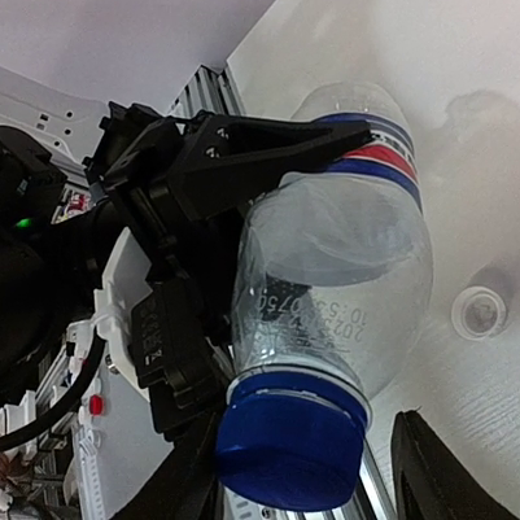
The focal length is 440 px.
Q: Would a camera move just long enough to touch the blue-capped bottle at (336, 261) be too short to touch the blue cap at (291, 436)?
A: no
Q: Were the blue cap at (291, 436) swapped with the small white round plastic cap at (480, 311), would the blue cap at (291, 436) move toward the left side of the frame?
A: no
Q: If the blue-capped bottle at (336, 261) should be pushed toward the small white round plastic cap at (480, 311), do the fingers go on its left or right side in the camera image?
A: left
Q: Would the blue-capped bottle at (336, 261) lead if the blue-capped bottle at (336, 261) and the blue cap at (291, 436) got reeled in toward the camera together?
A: no
